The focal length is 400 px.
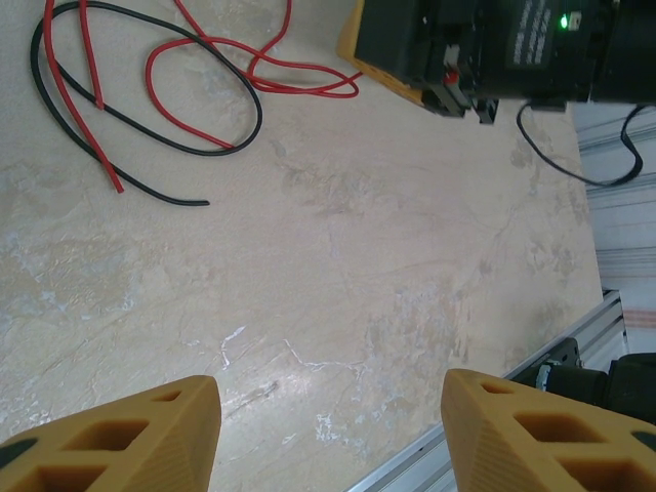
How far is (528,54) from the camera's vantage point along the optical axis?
19.9 centimetres

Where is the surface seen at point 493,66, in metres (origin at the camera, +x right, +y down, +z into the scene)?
(0.089, -0.093, 0.209)

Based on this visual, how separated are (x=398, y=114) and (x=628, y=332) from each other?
0.609 metres

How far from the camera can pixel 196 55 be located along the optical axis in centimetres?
25.8

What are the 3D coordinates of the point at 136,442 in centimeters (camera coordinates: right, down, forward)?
(-3.0, 3.2, 6.4)

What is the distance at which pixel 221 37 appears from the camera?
0.885 ft

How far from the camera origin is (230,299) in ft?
0.847

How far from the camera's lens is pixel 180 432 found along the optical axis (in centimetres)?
7.2

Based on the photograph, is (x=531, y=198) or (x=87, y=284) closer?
(x=87, y=284)

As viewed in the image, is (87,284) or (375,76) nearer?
(87,284)

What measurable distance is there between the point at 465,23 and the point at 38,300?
253mm

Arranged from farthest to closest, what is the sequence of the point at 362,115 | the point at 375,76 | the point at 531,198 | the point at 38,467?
the point at 531,198
the point at 362,115
the point at 375,76
the point at 38,467

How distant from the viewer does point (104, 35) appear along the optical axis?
0.225 metres

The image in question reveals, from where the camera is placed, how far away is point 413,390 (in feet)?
1.162

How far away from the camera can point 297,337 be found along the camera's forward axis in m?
0.287

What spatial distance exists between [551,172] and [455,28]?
439 millimetres

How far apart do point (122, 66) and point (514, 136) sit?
45.0cm

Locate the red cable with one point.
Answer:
(297,70)
